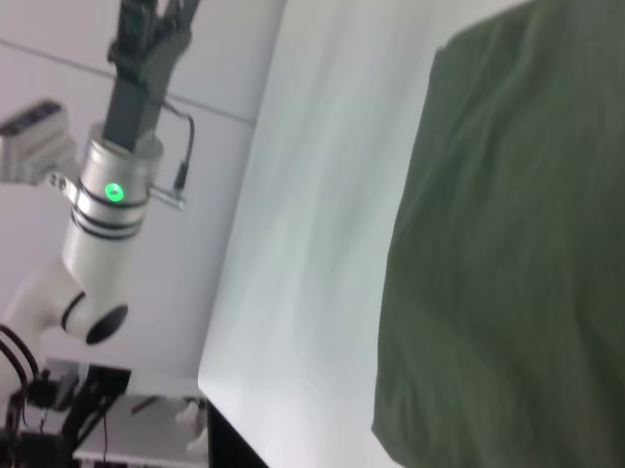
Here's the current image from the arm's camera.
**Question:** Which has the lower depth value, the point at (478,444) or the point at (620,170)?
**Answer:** Should be the point at (620,170).

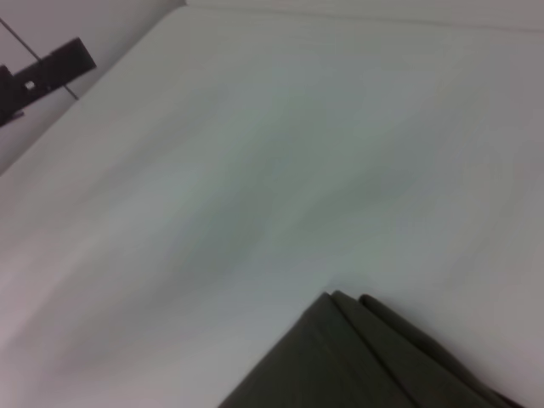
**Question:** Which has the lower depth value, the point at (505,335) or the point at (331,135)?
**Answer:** Should be the point at (505,335).

